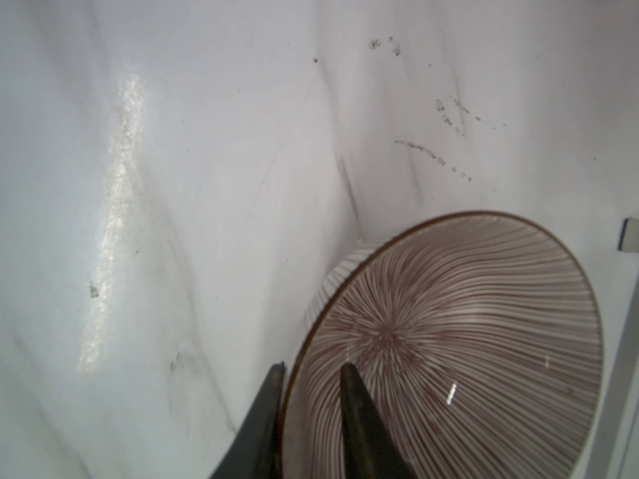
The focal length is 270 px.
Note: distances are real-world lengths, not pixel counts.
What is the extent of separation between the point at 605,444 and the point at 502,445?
0.179m

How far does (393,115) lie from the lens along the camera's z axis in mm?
128

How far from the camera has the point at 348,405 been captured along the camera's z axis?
7.8 cm

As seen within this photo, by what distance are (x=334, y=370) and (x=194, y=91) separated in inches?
4.87

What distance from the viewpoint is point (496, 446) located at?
11.4 centimetres

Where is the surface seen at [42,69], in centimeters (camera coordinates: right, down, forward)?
(-9.9, -5.7, 8.9)

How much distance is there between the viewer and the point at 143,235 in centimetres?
10.6

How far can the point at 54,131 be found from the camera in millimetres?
93

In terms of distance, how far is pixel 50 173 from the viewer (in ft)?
0.310

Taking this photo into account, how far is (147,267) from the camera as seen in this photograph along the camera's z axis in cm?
10.8

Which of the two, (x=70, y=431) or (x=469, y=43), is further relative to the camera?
(x=469, y=43)

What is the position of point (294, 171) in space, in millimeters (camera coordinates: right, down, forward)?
(-11, -29, 119)

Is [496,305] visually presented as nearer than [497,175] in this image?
Yes

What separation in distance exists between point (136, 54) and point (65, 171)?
0.049 metres

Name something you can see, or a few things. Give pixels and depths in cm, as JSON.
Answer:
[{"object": "mauve ribbed bowl", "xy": [455, 344], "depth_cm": 13.0}]

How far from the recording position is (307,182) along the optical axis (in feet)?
0.397

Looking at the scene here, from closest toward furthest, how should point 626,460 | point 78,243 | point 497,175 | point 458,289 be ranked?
1. point 78,243
2. point 458,289
3. point 497,175
4. point 626,460

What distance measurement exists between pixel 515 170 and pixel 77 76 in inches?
8.18
